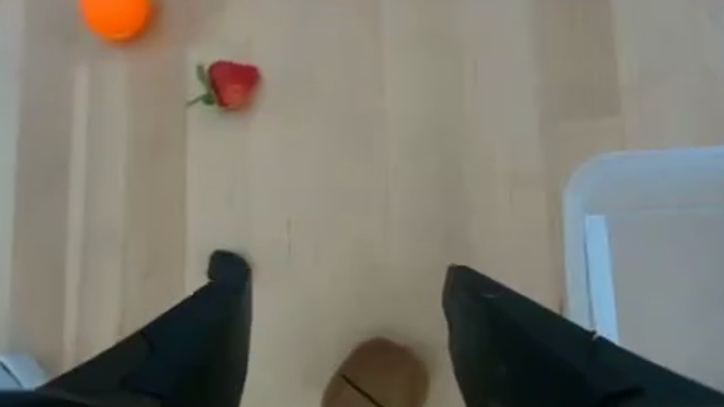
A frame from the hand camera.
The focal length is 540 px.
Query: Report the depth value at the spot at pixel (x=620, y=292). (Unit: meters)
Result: 0.323 m
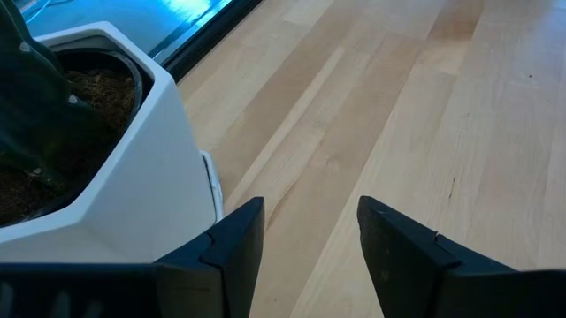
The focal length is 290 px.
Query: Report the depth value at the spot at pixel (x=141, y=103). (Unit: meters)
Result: 0.139 m
